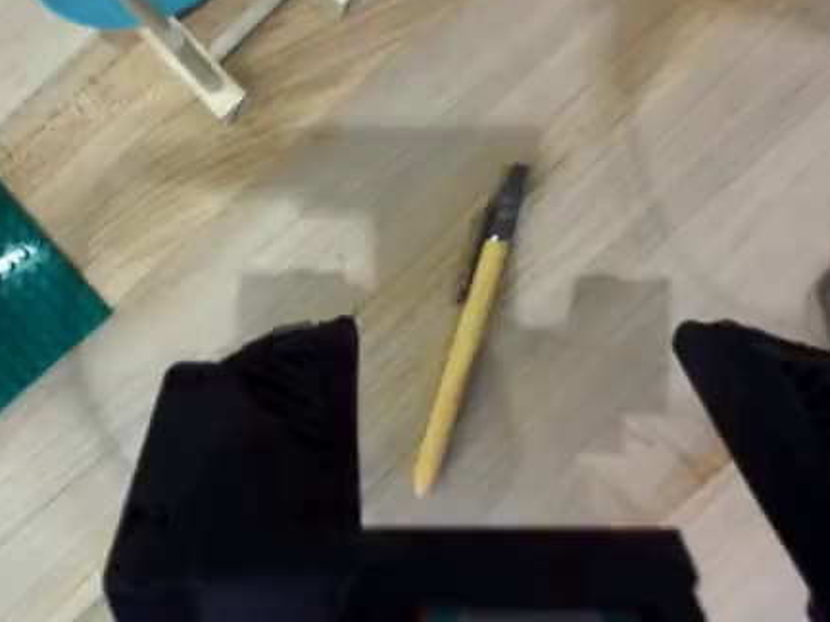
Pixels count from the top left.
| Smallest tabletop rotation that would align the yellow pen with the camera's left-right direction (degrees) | 73 deg |
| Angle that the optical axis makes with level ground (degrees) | 84 deg |
